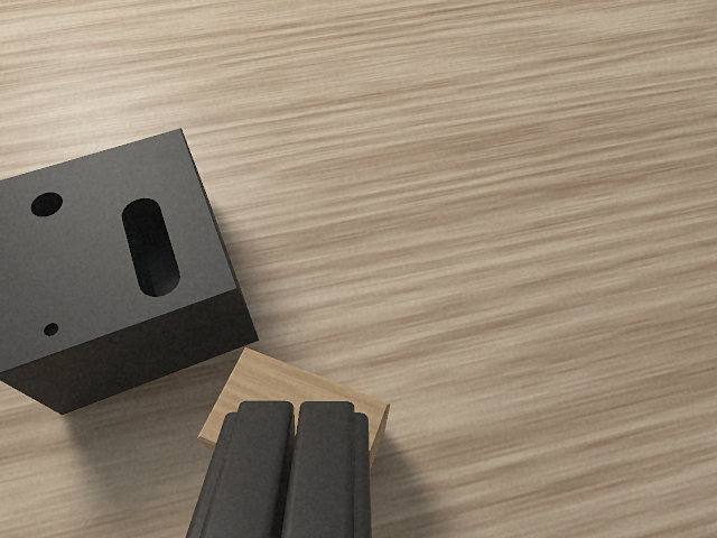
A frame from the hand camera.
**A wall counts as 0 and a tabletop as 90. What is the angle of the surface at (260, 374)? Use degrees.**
Around 90 degrees.

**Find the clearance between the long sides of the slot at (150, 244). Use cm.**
Around 1.3 cm.

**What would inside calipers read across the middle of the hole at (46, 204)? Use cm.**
Around 1.0 cm.

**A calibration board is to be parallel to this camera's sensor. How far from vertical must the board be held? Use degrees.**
Around 60 degrees.

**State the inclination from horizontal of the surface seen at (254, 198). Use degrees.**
Around 0 degrees.

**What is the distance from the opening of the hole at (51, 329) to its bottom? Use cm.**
Around 0.3 cm.

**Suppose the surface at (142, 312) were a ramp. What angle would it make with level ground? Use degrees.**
Around 0 degrees.

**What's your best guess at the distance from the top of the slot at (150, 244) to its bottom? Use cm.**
Around 2.3 cm.

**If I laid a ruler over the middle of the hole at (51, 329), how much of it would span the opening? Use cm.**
Around 0.4 cm.

